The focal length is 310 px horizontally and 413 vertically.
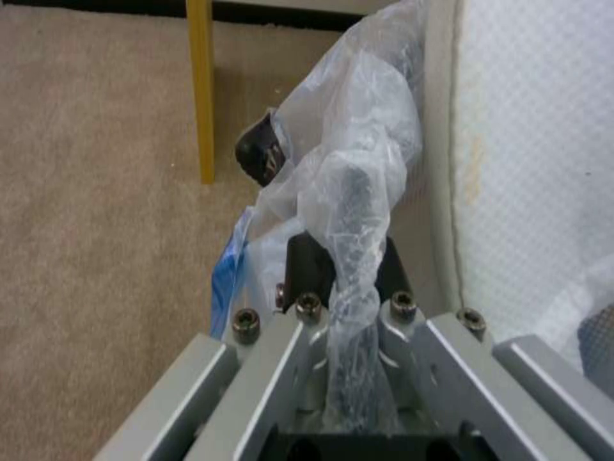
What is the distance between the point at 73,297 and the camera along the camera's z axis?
44.8 centimetres

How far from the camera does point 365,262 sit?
0.343 feet

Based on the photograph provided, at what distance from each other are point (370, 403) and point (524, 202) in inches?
2.86

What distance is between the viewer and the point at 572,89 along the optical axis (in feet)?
0.33

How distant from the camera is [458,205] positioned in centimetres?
10.5

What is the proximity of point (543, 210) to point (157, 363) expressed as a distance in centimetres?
43.1

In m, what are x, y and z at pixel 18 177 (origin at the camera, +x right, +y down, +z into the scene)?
(-0.522, -0.070, 0.566)

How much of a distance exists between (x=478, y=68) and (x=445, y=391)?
7.5 cm

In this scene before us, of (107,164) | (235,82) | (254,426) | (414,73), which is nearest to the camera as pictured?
(254,426)

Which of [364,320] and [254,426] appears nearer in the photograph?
[254,426]

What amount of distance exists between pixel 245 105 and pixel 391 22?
718 mm

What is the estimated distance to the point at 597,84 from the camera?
0.10m

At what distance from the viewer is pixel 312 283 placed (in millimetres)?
107

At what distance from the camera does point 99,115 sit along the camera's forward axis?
27.37 inches

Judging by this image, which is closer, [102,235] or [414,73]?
[414,73]

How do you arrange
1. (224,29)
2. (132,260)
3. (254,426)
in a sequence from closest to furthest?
(254,426) < (132,260) < (224,29)

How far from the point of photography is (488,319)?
116mm

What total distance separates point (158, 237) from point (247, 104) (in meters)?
0.38

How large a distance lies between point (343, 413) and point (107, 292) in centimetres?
47.4

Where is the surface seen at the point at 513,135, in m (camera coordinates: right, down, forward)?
(0.067, -0.023, 0.101)

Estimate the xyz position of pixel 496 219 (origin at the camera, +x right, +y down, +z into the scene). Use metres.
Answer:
(0.065, -0.003, 0.107)

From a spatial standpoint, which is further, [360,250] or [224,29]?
[224,29]

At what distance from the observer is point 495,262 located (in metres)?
0.11
